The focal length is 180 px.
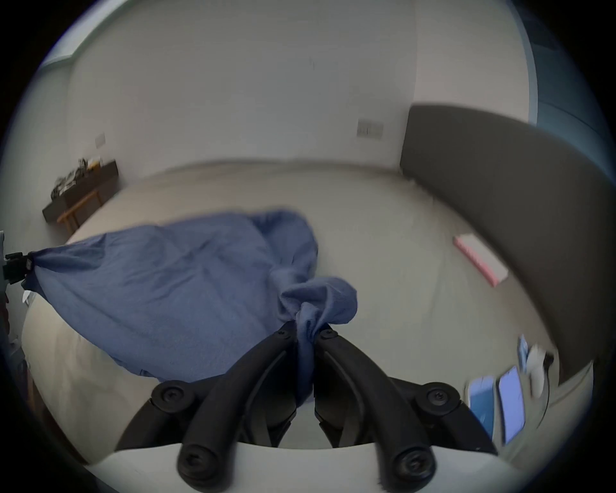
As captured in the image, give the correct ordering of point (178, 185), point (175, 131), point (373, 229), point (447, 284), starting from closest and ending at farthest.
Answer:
point (447, 284) → point (373, 229) → point (178, 185) → point (175, 131)

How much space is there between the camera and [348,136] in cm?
100.8

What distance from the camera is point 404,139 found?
989mm

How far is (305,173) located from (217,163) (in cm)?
63.7

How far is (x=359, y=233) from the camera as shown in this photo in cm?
47.2

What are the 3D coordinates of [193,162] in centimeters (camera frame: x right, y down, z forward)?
(-80.2, -58.9, 101.8)

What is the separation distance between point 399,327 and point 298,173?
78.9cm

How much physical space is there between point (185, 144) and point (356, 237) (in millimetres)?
1261

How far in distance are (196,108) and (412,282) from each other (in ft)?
4.597

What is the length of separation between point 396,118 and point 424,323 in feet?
4.064

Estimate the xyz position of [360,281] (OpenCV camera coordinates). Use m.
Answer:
(0.103, 0.067, 0.344)

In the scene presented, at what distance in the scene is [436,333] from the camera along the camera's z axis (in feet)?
0.812

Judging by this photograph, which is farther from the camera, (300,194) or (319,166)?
(319,166)

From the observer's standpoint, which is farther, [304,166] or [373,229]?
[304,166]

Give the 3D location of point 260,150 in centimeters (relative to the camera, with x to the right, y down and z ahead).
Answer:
(-30.4, -61.5, 103.5)

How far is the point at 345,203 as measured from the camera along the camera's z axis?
603 mm

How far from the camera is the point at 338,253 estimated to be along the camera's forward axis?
1.329ft

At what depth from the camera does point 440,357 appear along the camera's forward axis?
21.2 cm

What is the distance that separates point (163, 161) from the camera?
96.3 cm

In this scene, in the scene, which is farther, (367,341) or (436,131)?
(436,131)

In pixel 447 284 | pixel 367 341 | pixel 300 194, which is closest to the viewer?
pixel 367 341

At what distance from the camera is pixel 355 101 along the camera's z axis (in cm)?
85.7

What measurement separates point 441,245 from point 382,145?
90.7 cm
